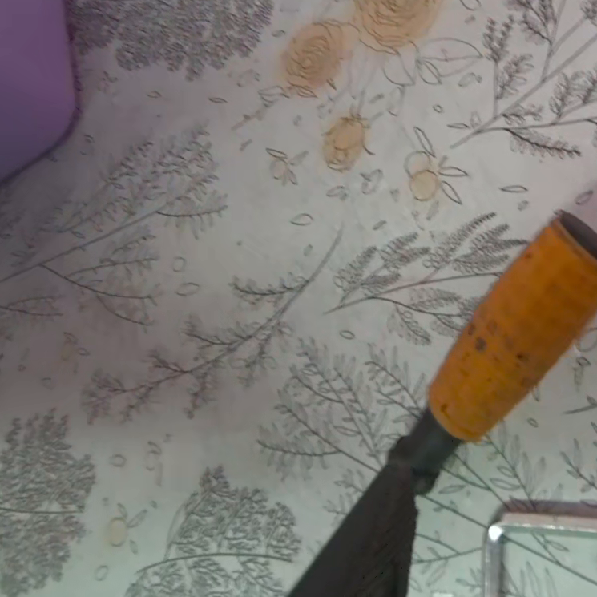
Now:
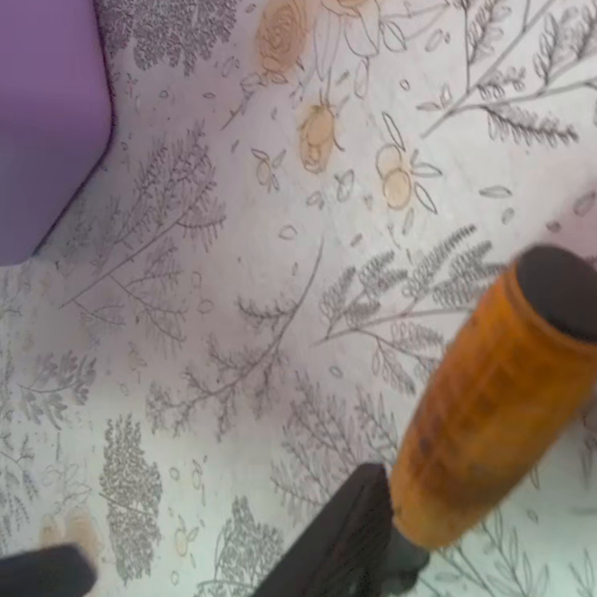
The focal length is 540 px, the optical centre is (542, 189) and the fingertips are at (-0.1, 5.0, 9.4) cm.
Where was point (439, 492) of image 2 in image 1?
[489, 381]
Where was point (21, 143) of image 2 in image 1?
out of view
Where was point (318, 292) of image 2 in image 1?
[333, 268]
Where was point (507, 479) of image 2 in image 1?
[538, 373]
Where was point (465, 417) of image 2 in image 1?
[522, 317]
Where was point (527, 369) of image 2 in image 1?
[572, 282]
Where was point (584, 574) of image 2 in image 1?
[573, 457]
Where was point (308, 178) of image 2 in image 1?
[331, 174]
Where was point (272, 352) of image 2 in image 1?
[272, 325]
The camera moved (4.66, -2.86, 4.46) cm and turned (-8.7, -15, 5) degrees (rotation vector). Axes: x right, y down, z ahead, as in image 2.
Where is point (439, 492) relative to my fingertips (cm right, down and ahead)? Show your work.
Match in image 1: (489, 381)
Lens distortion: small
Without the rotation = (489, 381) rotated by (8.7, 15, -5) degrees = (644, 292)
Disparity in x = 644 − 439 = 205 px
Pixels from centre = 644 − 542 = 102 px
Depth = (focal length × move right − pixels from centre × move ahead) / disparity = (540 × 4.66 − 102 × 4.46) / 205 = (2516.4 − 454.92) / 205 = 2061.48 / 205 = 10.1 cm
Right of the camera ≈ -1.9 cm
Down from the camera ≈ 5.4 cm
From the fingertips = (right, down, depth) − fingertips = (-1.9, 5.4, 10.1) − (-0.1, 5.0, 9.4) = (-1.8, 0.4, 0.7) cm
If I closed now, would that point be between the fingertips? yes
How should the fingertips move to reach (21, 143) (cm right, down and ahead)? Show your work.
Match in image 1: out of view, so can't triangulate
Depth by eye ≈ 22.0 cm
Right of the camera = (x − centre x) × depth / focal length = (21 − 542) × 22.0 / 540 = -21.2 cm
Down from the camera = (y − centre y) × depth / focal length = (143 − 189) × 22.0 / 540 = -1.9 cm
From the fingertips = (right, down, depth) − fingertips = (-21.2, -1.9, 22.0) − (-0.1, 5.0, 9.4) = (-21.1, -6.9, 12.6) cm
If I closed now, would that point be between the fingertips? no
